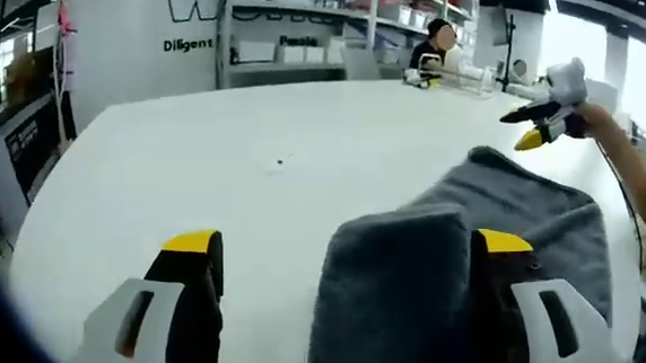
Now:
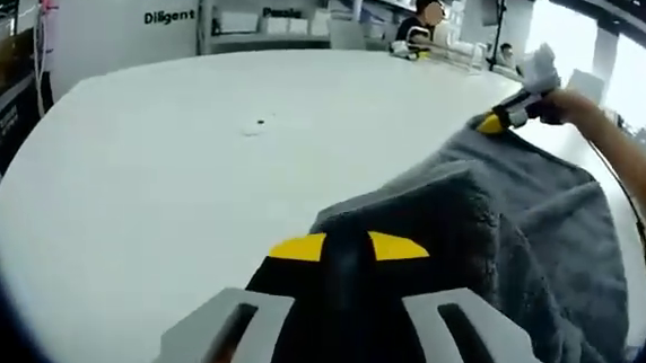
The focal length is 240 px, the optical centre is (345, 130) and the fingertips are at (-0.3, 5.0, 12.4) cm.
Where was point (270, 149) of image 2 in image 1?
[287, 185]
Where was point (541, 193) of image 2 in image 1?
[530, 220]
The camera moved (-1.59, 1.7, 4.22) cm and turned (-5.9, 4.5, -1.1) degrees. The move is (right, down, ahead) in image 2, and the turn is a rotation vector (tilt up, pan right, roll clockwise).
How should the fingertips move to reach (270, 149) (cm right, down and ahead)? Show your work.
Same point in image 1: (287, 185)
Lens distortion: too large to triangulate
Estimated depth ≈ 24.8 cm
Right of the camera ≈ -8.1 cm
Down from the camera ≈ 2.0 cm
Offset = (right, down, depth) − fingertips = (-8.1, 2.0, 24.8) − (-0.3, 5.0, 12.4) = (-7.8, -3.0, 12.4) cm
Between the fingers? no
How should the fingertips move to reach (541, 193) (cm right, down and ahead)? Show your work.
Same point in image 1: (530, 220)
Lens distortion: too large to triangulate
Estimated depth ≈ 21.1 cm
Right of the camera ≈ 23.8 cm
Down from the camera ≈ 7.6 cm
Offset = (right, down, depth) − fingertips = (23.8, 7.6, 21.1) − (-0.3, 5.0, 12.4) = (24.1, 2.6, 8.7) cm
Between the fingers? no
